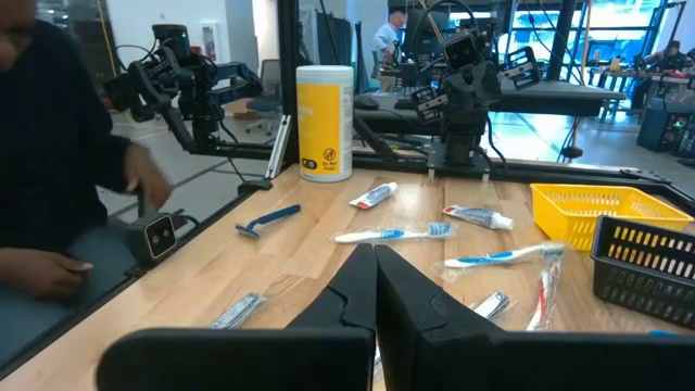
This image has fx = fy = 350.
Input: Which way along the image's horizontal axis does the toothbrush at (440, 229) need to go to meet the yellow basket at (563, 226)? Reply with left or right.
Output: right
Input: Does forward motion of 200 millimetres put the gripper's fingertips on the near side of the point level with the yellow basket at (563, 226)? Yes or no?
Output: yes
